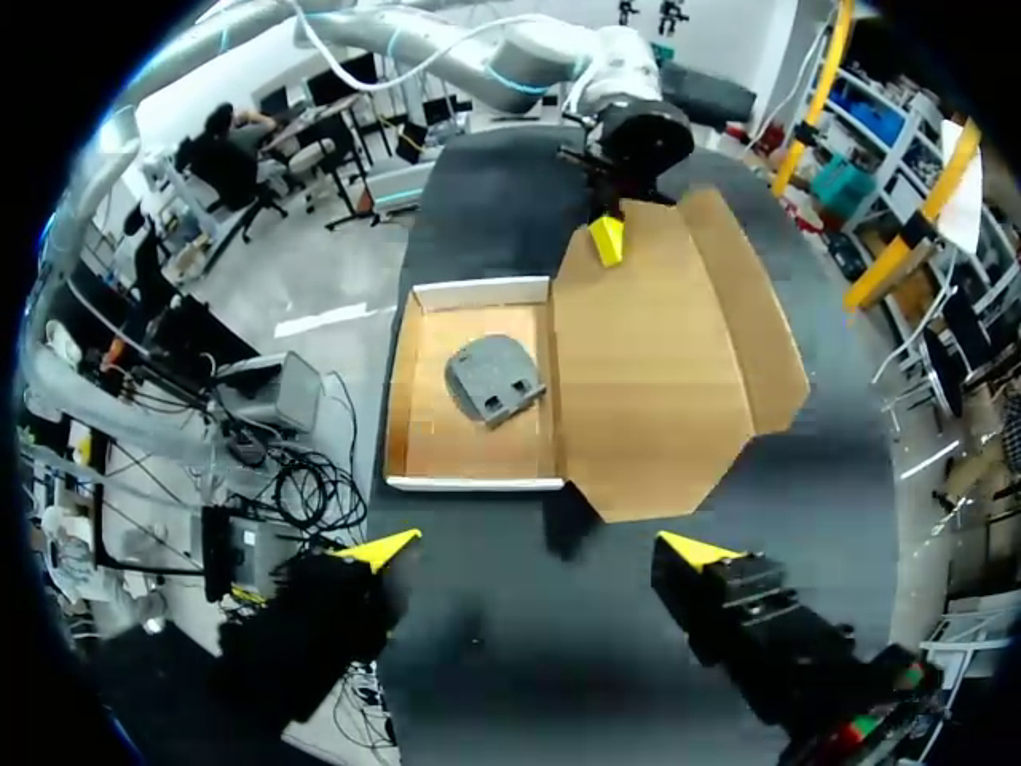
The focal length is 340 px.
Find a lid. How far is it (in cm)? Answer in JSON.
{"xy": [669, 361], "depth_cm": 19.3}
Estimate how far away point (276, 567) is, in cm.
69.6
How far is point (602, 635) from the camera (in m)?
0.240
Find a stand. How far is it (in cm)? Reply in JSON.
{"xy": [493, 377], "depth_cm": 29.9}
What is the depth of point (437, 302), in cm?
33.3
